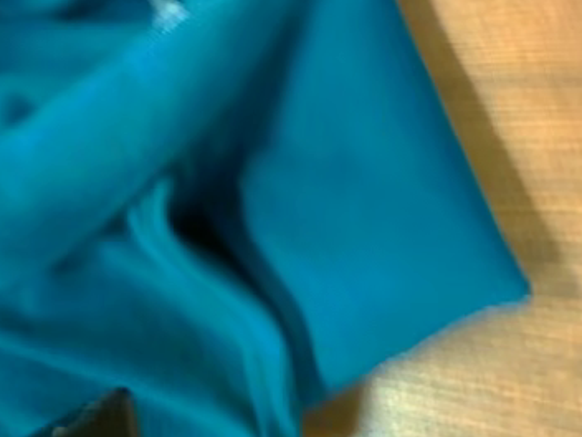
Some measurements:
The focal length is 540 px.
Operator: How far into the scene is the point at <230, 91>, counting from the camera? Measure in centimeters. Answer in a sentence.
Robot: The camera is 20.6 centimeters from the point at <230, 91>.
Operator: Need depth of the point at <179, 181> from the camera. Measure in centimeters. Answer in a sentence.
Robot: It's 21.7 centimeters away.
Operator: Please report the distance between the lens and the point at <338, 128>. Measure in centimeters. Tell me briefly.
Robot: Somewhere near 19.5 centimeters.
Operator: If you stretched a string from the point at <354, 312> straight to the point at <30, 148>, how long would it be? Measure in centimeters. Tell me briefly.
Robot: About 13.6 centimeters apart.
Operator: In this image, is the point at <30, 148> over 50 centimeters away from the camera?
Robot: no
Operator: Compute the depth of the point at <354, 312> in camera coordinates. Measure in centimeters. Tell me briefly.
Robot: About 19.2 centimeters from the camera.
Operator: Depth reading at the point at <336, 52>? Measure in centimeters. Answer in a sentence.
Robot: That's 19.5 centimeters.
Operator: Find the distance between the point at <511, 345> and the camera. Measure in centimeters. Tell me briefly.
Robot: Roughly 17.7 centimeters.
